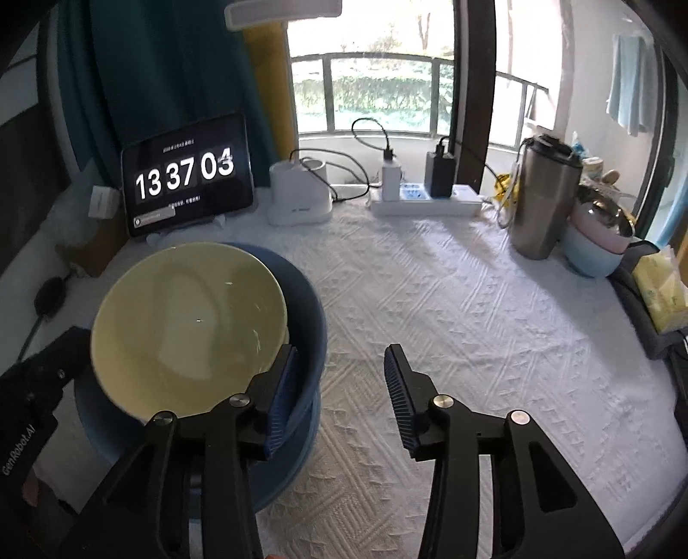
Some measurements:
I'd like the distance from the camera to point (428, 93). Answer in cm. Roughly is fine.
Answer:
147
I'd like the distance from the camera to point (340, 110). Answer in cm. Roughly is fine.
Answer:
162
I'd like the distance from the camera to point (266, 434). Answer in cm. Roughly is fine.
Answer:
7
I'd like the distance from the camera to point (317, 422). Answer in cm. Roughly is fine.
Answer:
15
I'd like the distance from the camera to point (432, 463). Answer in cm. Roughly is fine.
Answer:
15
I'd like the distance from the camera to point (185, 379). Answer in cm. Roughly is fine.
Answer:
15
